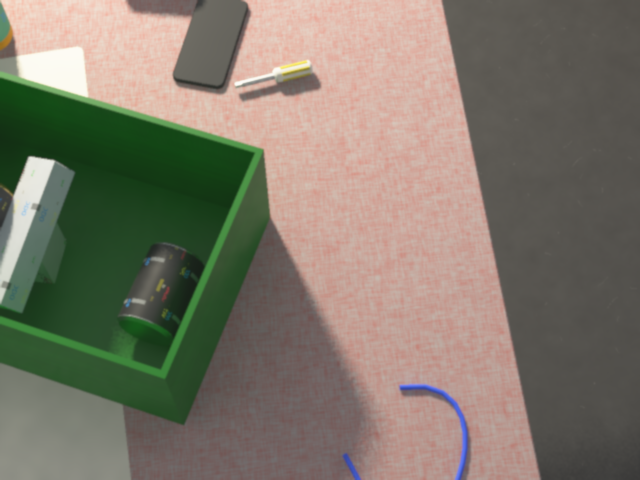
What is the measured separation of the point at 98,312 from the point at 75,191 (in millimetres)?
181

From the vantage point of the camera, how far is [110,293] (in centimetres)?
133.9

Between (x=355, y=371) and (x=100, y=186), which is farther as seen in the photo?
(x=100, y=186)

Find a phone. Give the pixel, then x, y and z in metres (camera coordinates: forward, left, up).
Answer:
(210, 43), at (1.508, 0.157, 0.281)

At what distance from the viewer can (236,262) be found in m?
1.276

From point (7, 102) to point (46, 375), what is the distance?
35.1cm

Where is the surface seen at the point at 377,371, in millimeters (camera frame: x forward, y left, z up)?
(1294, -71, -162)

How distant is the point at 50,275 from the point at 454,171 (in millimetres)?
547

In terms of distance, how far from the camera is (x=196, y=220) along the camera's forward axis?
1.385m

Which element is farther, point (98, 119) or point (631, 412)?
point (631, 412)

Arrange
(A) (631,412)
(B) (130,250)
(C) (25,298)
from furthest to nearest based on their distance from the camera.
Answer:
(A) (631,412), (B) (130,250), (C) (25,298)

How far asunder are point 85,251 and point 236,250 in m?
0.231

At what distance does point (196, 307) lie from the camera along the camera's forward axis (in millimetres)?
1152

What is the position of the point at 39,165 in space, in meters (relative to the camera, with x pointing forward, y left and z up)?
(1.279, 0.341, 0.091)

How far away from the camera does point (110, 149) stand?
4.455ft

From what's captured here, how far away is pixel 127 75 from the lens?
4.900 ft

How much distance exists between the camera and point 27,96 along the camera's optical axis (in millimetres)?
1307

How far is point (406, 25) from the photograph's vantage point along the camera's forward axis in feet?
5.023
